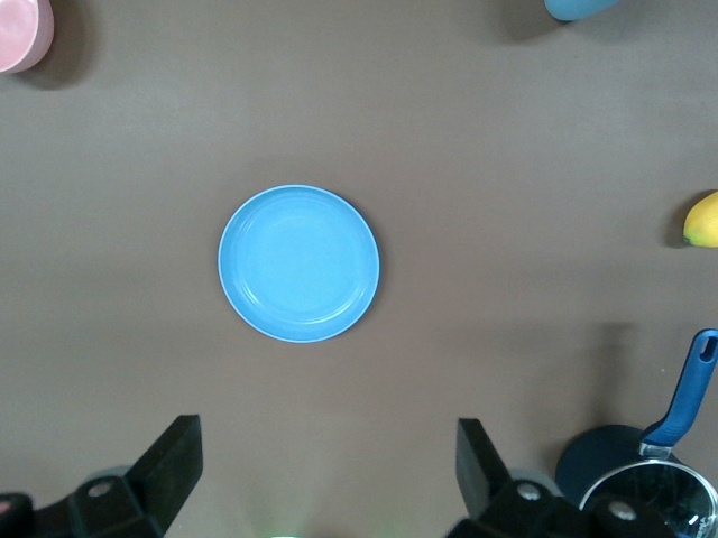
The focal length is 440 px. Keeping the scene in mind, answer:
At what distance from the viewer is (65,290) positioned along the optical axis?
578 mm

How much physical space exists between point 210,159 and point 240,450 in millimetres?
407

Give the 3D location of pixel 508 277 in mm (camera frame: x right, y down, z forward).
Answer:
(186, 8, 549)

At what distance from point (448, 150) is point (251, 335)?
34.6 centimetres

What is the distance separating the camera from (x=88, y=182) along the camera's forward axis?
1.780 feet

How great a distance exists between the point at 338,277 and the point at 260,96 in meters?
0.24

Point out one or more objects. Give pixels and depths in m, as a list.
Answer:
- blue plate (298, 262): 0.551 m

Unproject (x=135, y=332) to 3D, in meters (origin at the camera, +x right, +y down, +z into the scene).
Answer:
(-0.309, 0.084, 0.588)

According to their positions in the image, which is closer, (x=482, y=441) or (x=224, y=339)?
(x=482, y=441)

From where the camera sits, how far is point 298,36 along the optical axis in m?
0.49

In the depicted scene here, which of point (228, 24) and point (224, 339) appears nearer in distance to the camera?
point (228, 24)

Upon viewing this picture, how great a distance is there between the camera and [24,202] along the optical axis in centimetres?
55.2

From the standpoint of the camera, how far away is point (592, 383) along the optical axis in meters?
0.58

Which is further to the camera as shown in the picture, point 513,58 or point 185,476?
point 513,58

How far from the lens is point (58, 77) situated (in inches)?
20.27

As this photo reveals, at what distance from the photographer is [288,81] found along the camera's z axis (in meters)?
0.51

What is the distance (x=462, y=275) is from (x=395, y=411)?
0.696 feet

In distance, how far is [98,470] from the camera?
64.3cm
